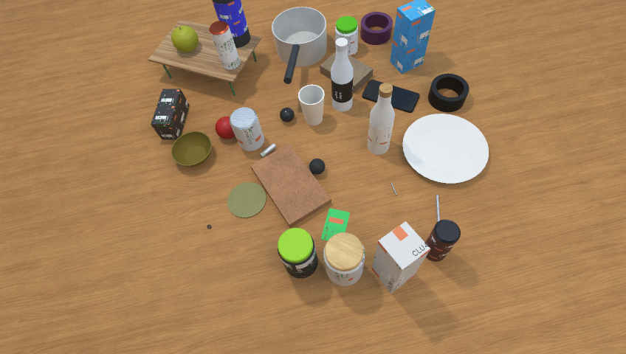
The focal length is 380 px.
<question>Need depth of the jar at (348,32) from the camera.</question>
<answer>~44.4 inches.</answer>
<question>Can you tell me which is farther away, the bowl at (191,149) or the box at (399,257)?</question>
<answer>The bowl.</answer>
<question>In this image, is point (160,227) over 20 inches away from the camera?</question>
<answer>Yep.</answer>
<question>How far back from the lens is point (109,90)?</question>
<answer>~48.1 inches.</answer>
<question>What is the distance between the camera and point (294,252)?</question>
<answer>~30.4 inches.</answer>
